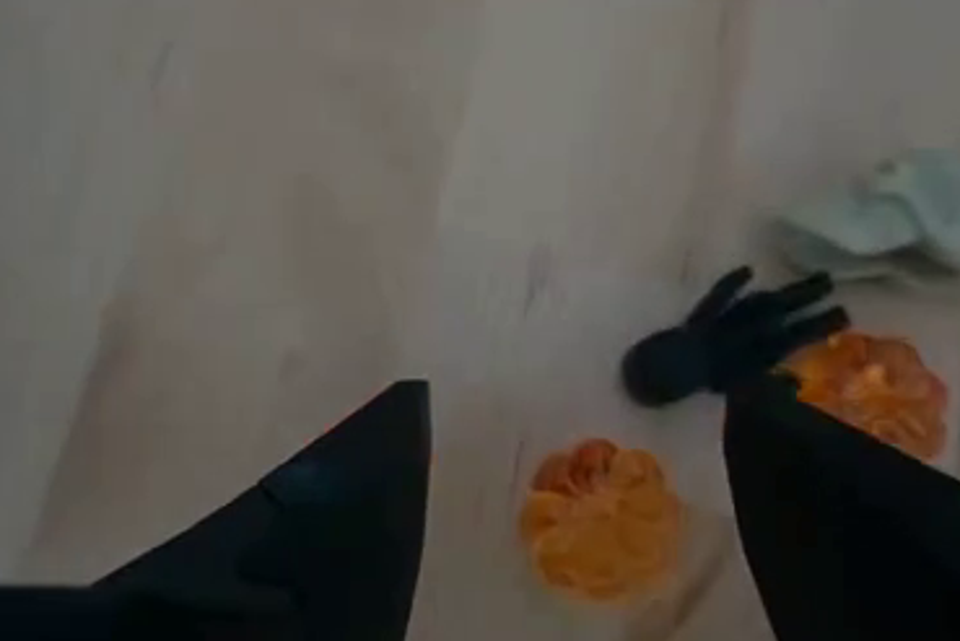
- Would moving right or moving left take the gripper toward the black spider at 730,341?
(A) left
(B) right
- B
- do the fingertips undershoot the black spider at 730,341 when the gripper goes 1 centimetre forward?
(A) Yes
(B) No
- A
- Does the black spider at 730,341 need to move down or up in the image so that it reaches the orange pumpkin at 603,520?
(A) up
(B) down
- B
